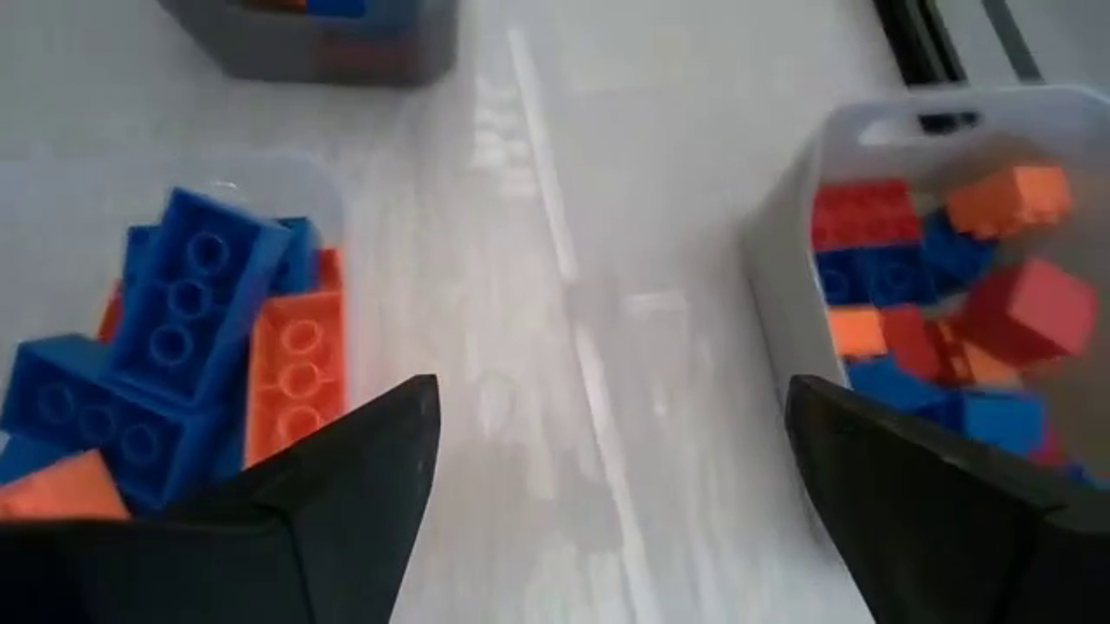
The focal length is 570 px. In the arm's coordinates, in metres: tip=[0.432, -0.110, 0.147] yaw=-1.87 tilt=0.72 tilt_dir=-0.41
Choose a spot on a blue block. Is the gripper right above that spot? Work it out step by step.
Blue block: at (217, 248)
Going straight down, the gripper lands at: (547, 470)
Offset right in the image: about -0.115 m
Offset up in the image: about 0.062 m
Image right, in the arm's axes = (cos(yaw), sin(yaw)) = (cos(-1.87), sin(-1.87)) = (-0.295, -0.956)
Image up, in the arm's axes = (-sin(yaw), cos(yaw)) = (0.956, -0.295)
Move = offset right * image right + offset up * image up = -0.115 * (-0.295, -0.956) + 0.062 * (0.956, -0.295) = (0.093, 0.092) m
Target = tip + move = (0.432, -0.110) + (0.093, 0.092) = (0.525, -0.018) m
Length of the move = sqrt(0.093^2 + 0.092^2) = 0.131 m
Lined up (within 0.02 m)? 0.131 >= 0.02, so no
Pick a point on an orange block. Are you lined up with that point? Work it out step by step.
Orange block: at (854, 321)
Going straight down, the gripper lands at: (547, 470)
Offset right in the image: about 0.129 m
Offset up in the image: about 0.061 m
Image right, in the arm's axes = (cos(yaw), sin(yaw)) = (cos(-1.87), sin(-1.87)) = (-0.295, -0.956)
Image up, in the arm's axes = (-sin(yaw), cos(yaw)) = (0.956, -0.295)
Move = offset right * image right + offset up * image up = 0.129 * (-0.295, -0.956) + 0.061 * (0.956, -0.295) = (0.020, -0.141) m
Target = tip + move = (0.432, -0.110) + (0.020, -0.141) = (0.452, -0.251) m
Length of the move = sqrt(0.020^2 + (-0.141)^2) = 0.142 m
Lined up (within 0.02 m)? 0.142 >= 0.02, so no
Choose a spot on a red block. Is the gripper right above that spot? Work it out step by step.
Red block: at (1031, 305)
Going straight down, the gripper lands at: (547, 470)
Offset right in the image: about 0.186 m
Offset up in the image: about 0.059 m
Image right, in the arm's axes = (cos(yaw), sin(yaw)) = (cos(-1.87), sin(-1.87)) = (-0.295, -0.956)
Image up, in the arm's axes = (-sin(yaw), cos(yaw)) = (0.956, -0.295)
Move = offset right * image right + offset up * image up = 0.186 * (-0.295, -0.956) + 0.059 * (0.956, -0.295) = (0.002, -0.195) m
Target = tip + move = (0.432, -0.110) + (0.002, -0.195) = (0.434, -0.305) m
Length of the move = sqrt(0.002^2 + (-0.195)^2) = 0.195 m
Lined up (within 0.02 m)? 0.195 >= 0.02, so no
